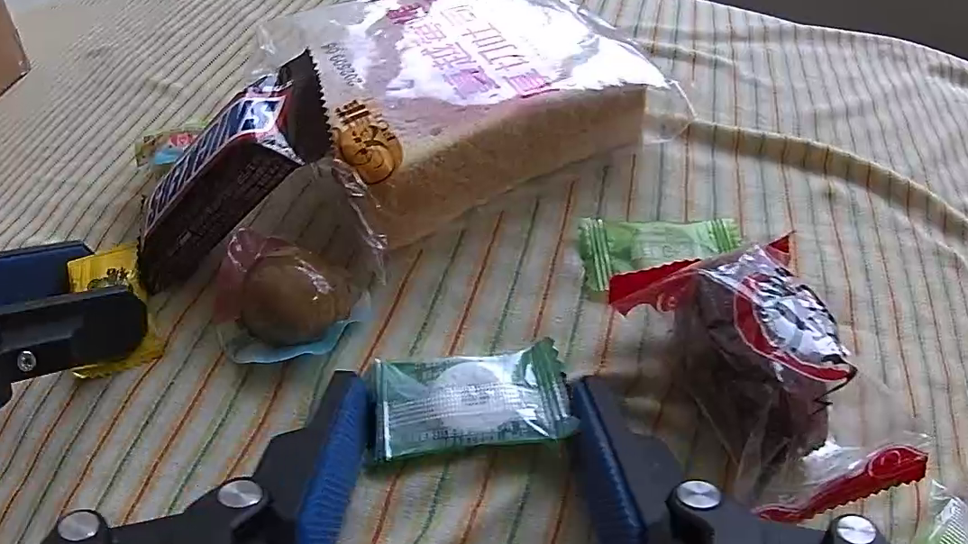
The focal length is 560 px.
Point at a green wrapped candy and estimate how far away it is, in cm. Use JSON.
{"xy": [467, 411], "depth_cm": 11.6}
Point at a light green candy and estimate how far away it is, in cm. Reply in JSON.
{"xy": [654, 241], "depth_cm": 14.8}
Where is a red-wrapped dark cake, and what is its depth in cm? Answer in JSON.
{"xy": [762, 354], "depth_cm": 9.2}
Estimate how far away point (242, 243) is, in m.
0.15
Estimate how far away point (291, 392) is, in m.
0.12
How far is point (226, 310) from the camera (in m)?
0.14
